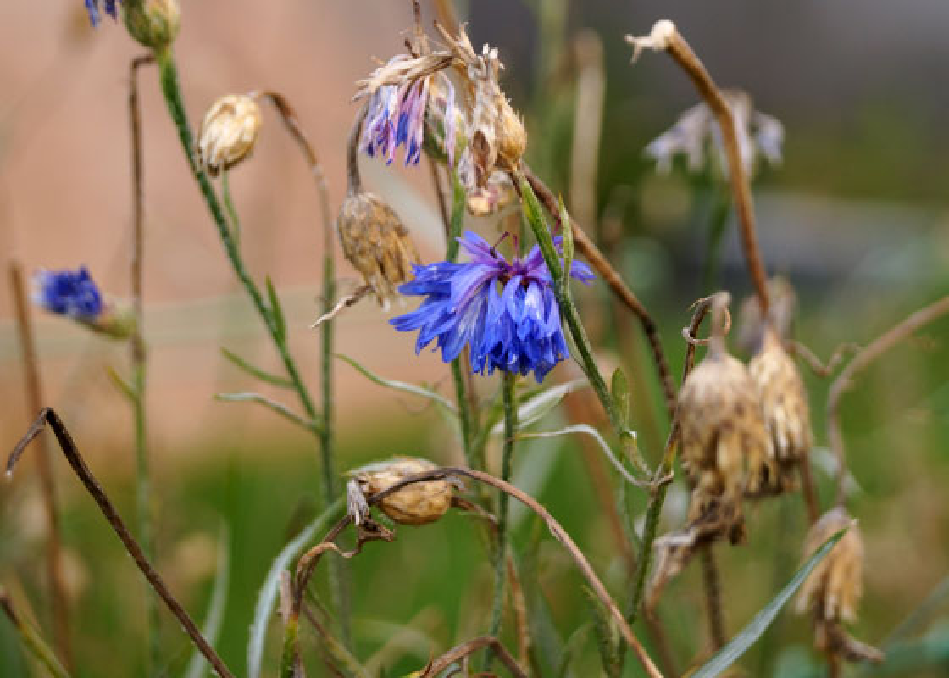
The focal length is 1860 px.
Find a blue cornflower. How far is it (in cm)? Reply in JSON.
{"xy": [490, 309], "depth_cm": 32.8}
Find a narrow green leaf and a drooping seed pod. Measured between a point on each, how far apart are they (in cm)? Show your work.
Narrow green leaf: at (599, 441), depth ≈ 34.0 cm
Drooping seed pod: at (722, 439), depth ≈ 32.3 cm
Difference across the image ≈ 2.0 cm
Depth difference = 34.0 - 32.3 = 1.7 cm
Total distance = √(difference across the image² + depth difference²) = √(2.0² + 1.7²) = 2.6 cm
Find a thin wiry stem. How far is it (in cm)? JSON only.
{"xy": [139, 355], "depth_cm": 44.2}
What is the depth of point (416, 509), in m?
0.34
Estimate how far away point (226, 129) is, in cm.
36.6
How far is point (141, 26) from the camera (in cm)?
37.8
